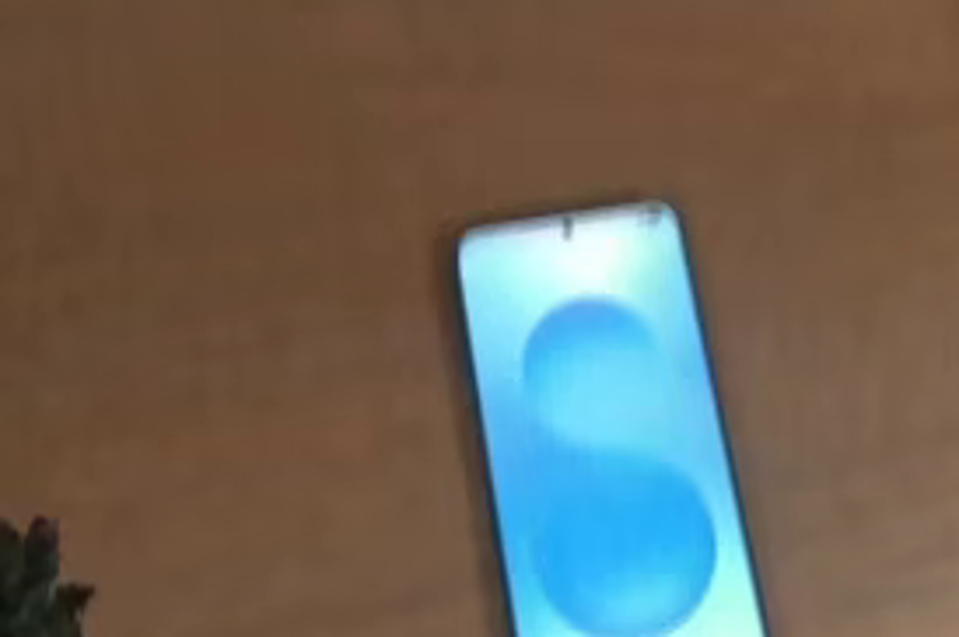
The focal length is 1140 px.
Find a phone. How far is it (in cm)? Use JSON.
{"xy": [642, 635], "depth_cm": 33.6}
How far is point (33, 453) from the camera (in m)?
0.335
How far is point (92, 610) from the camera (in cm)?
32.5
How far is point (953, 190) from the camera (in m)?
0.402
